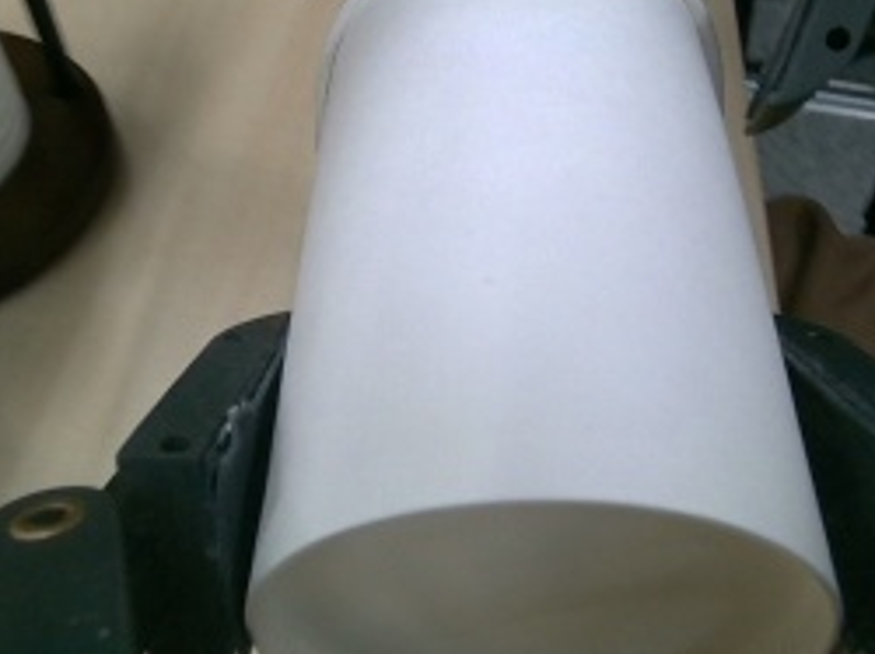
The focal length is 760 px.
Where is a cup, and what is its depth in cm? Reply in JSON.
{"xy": [540, 333], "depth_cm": 6.0}
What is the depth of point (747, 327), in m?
0.069
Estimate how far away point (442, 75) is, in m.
0.081
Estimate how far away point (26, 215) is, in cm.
19.9
